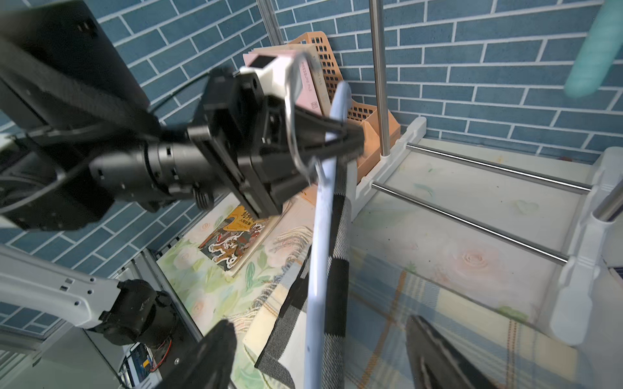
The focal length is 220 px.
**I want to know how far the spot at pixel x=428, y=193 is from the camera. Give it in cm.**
51.5 cm

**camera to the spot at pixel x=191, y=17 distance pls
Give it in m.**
0.588 m

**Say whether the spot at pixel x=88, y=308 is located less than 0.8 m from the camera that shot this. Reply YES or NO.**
YES

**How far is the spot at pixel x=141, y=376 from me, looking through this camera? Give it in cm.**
41.9 cm

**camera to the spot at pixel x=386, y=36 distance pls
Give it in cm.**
55.9 cm

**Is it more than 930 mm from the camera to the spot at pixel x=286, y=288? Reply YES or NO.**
NO

